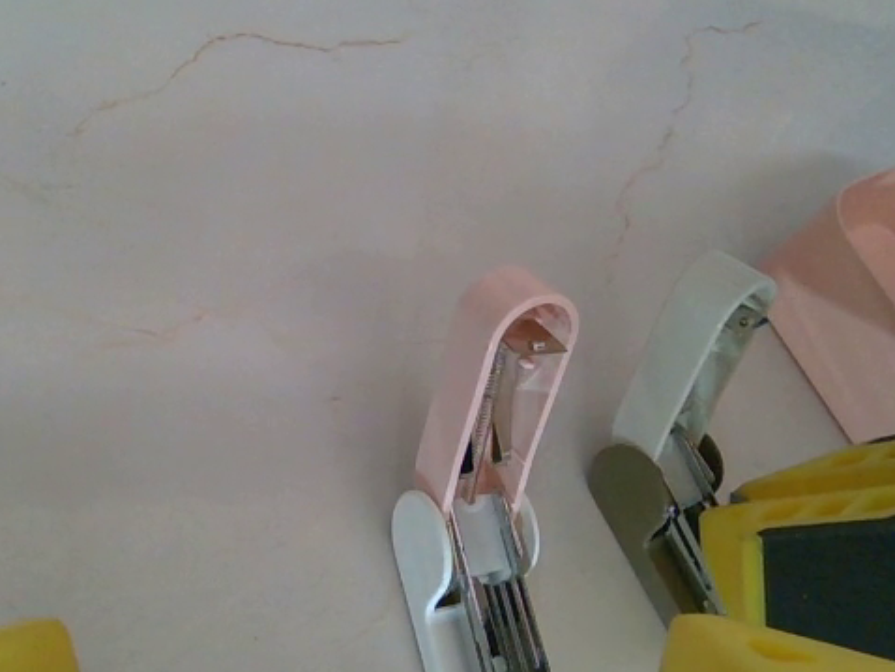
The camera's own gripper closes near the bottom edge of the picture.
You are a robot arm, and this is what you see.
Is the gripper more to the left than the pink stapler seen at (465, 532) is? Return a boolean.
True
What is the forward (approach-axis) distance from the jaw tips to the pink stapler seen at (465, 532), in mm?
About 71 mm.
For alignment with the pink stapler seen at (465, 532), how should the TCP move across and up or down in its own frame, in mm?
Right 23 mm and down 35 mm.
